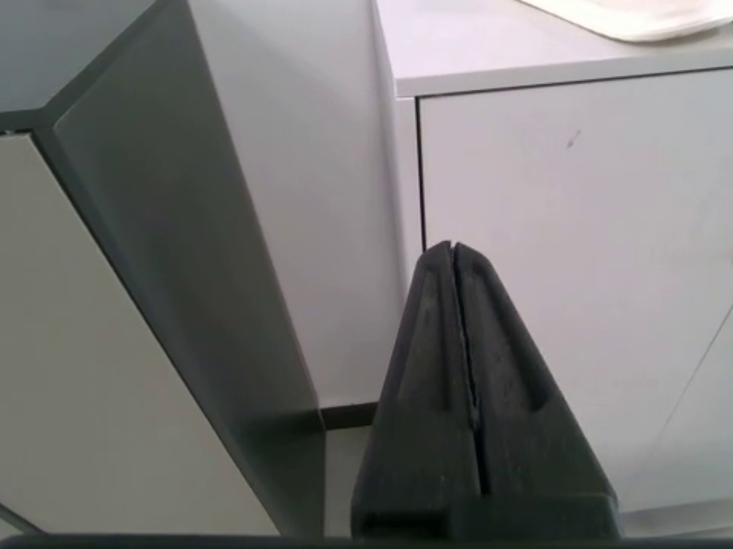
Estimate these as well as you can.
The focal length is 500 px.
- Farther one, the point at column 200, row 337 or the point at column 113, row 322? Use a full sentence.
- Given the point at column 200, row 337 and the point at column 113, row 322, the farther one from the lens is the point at column 200, row 337.
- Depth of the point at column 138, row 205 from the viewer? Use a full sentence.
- The camera is separated from the point at column 138, row 205 by 25.3 cm.
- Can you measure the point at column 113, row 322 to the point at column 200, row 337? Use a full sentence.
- The Euclidean distance from the point at column 113, row 322 to the point at column 200, row 337 measures 6.1 cm.
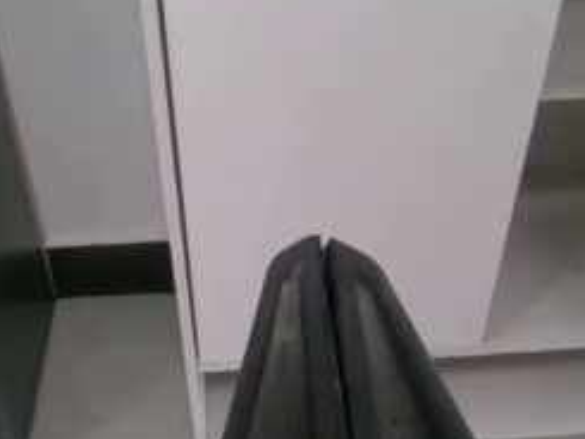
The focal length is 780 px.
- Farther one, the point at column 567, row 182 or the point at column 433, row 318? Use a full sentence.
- Given the point at column 567, row 182 and the point at column 433, row 318, the farther one from the lens is the point at column 567, row 182.
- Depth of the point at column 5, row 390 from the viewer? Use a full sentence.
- The camera is separated from the point at column 5, row 390 by 50.6 cm.
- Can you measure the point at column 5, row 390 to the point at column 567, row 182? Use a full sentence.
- The Euclidean distance from the point at column 5, row 390 to the point at column 567, row 182 measures 44.7 cm.
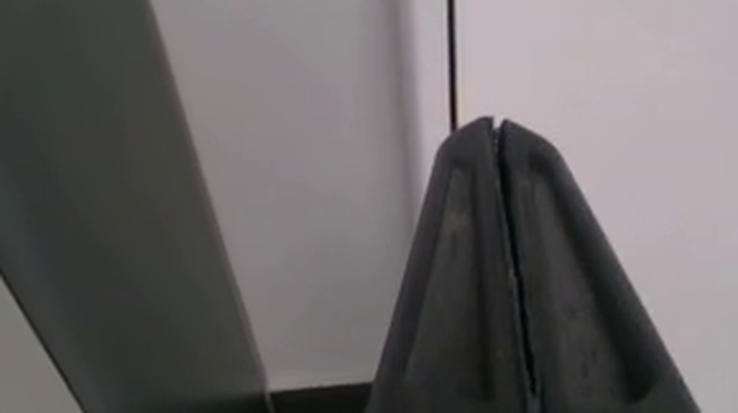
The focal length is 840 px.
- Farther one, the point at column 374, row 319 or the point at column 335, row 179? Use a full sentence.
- Given the point at column 374, row 319 and the point at column 335, row 179, the farther one from the lens is the point at column 374, row 319.
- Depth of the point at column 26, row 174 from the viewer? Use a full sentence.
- The camera is separated from the point at column 26, row 174 by 27.2 cm.
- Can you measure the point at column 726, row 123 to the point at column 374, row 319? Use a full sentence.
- The Euclidean distance from the point at column 726, row 123 to the point at column 374, row 319 measures 38.0 cm.
